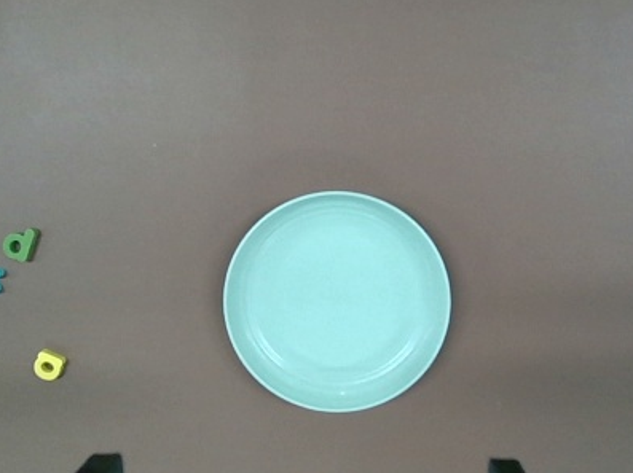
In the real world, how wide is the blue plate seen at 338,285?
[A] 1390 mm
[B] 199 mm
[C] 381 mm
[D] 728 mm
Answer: [B] 199 mm
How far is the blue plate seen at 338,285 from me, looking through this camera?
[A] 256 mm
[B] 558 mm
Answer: [B] 558 mm
